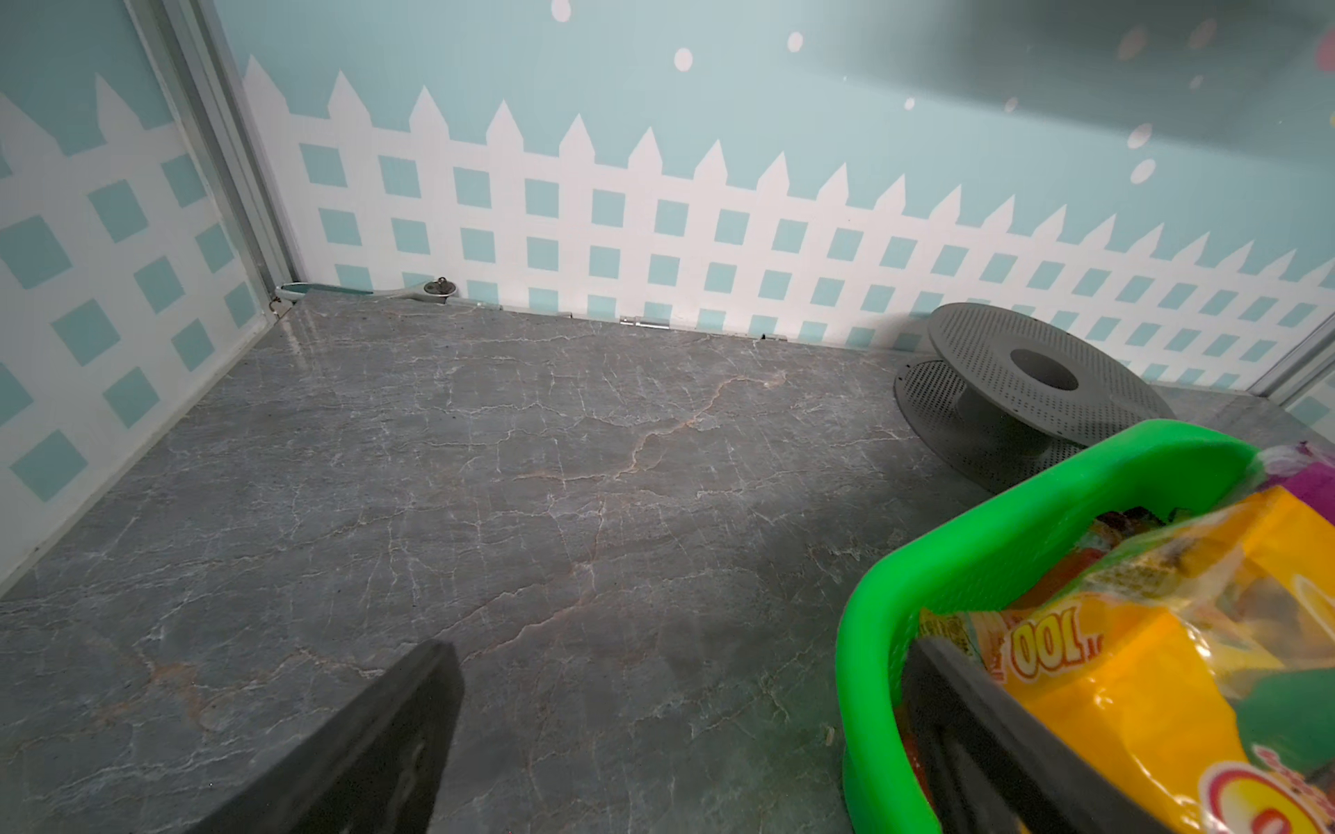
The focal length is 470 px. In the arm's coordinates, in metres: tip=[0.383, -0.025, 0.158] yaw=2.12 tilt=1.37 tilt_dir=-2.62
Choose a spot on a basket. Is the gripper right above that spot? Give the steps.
Basket: at (1170, 464)
Where the gripper would land: below the image
Gap right in the image ~ 0.321 m
Gap up in the image ~ 0.162 m
Image right, in the arm's axes = (cos(yaw), sin(yaw)) = (cos(2.12), sin(2.12)) = (-0.522, 0.853)
Image up, in the arm's axes = (-sin(yaw), cos(yaw)) = (-0.853, -0.522)
Move = gap right * image right + gap up * image up = 0.321 * (-0.522, 0.853) + 0.162 * (-0.853, -0.522) = (-0.306, 0.189) m
Target = tip + move = (0.383, -0.025) + (-0.306, 0.189) = (0.077, 0.164) m
Distance to move = sqrt((-0.306)**2 + 0.189**2) = 0.360 m
Lined up (within 0.02 m)? 0.360 >= 0.02, so no
